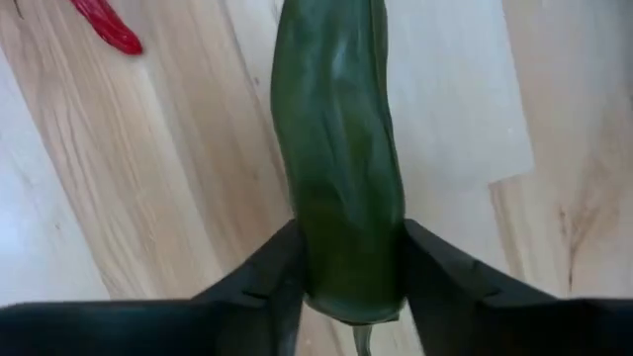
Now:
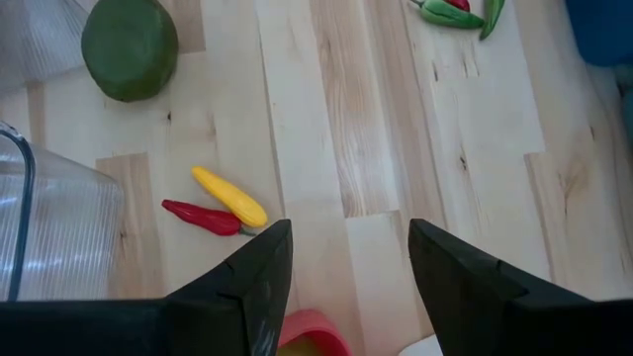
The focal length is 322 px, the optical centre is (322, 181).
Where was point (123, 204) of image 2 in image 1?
out of view
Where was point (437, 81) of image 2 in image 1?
hidden
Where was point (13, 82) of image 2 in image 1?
out of view
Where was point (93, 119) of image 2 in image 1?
out of view
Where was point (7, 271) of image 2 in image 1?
out of view
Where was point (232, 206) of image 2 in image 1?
out of view
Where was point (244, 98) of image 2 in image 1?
out of view
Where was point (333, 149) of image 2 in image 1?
[92, 245]
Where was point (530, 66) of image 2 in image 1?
out of view
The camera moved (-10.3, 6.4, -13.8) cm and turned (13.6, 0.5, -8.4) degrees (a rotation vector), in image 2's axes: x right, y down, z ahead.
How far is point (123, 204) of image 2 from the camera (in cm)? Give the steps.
Same point in image 1: out of view, so can't triangulate
Estimated depth ≈ 23.6 cm
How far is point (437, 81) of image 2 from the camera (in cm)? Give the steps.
Same point in image 1: hidden, so can't triangulate
Estimated depth ≈ 26.3 cm
